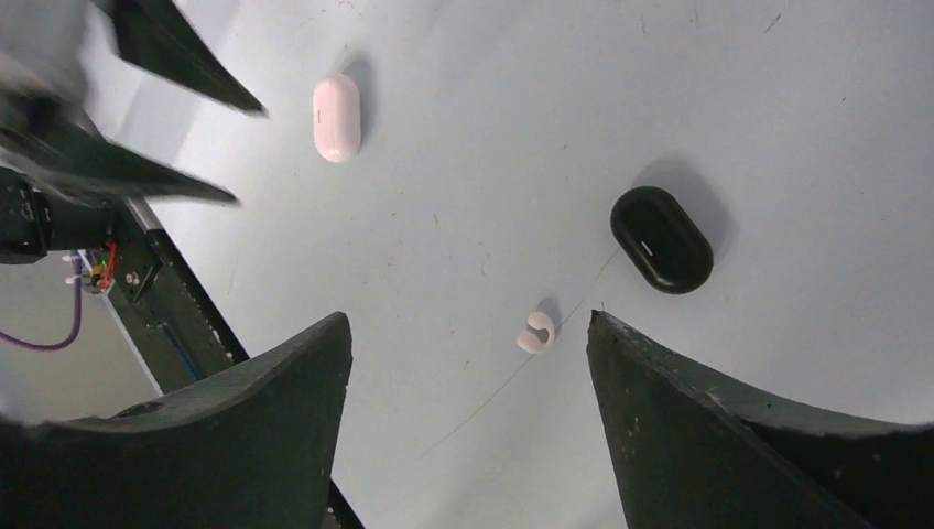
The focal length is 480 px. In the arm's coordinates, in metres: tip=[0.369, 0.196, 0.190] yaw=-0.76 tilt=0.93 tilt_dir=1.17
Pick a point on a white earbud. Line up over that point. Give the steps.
White earbud: at (530, 342)
Where the gripper would land: (585, 283)
Offset right in the picture ~ -0.035 m
Offset up in the picture ~ -0.040 m
Picture right, in the arm's axes = (cos(yaw), sin(yaw)) = (cos(-0.76), sin(-0.76)) = (0.725, -0.689)
Picture up, in the arm's axes = (-sin(yaw), cos(yaw)) = (0.689, 0.725)
Move = offset right * picture right + offset up * picture up = -0.035 * (0.725, -0.689) + (-0.040) * (0.689, 0.725) = (-0.053, -0.005) m
New position = tip + move = (0.369, 0.196) + (-0.053, -0.005) = (0.316, 0.191) m
Length of the move = sqrt((-0.053)**2 + (-0.005)**2) = 0.053 m
Lined up to begin with (within 0.02 m)? 0.053 >= 0.02, so no
